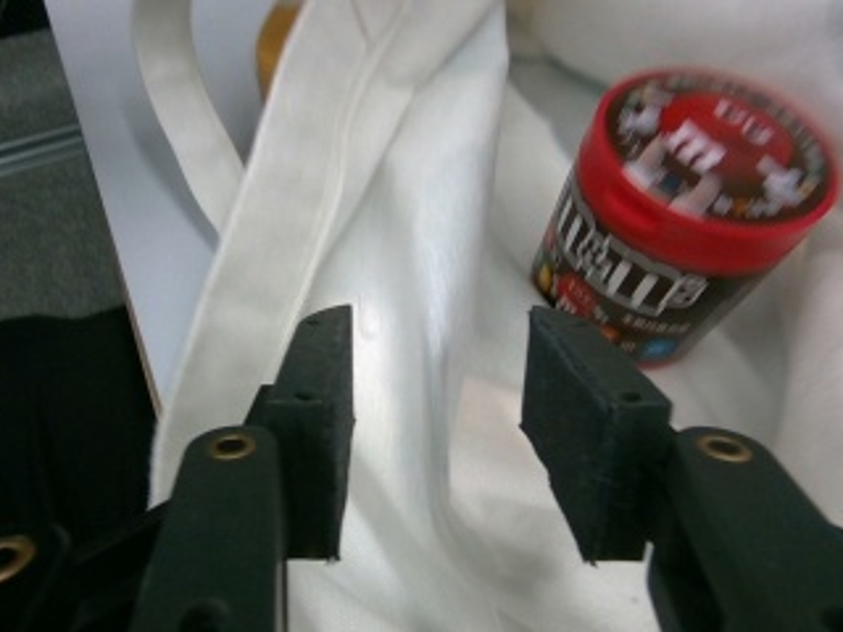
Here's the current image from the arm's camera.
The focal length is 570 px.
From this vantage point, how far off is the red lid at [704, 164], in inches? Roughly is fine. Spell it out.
six inches

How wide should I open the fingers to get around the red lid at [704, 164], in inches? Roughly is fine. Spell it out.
two inches

